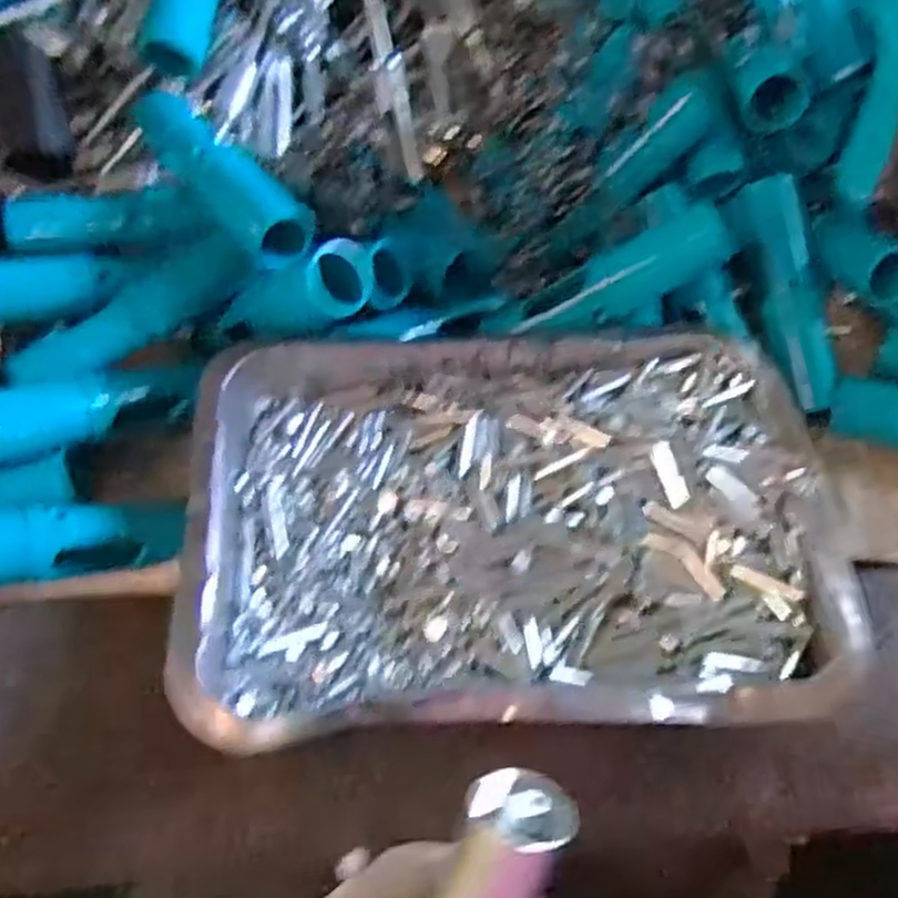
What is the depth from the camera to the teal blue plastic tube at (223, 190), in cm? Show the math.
Opposite edges: (139, 99), (302, 255)
Real size parallel to the image plane ≈ 10.9 cm
Size in the image = √((302 - 139)² + (255 - 99)²) = 226 px
Focal length ≈ 850 px
Distance = focal length · real size / size in the image = 850 · 10.9 / 226 = 41.0 cm
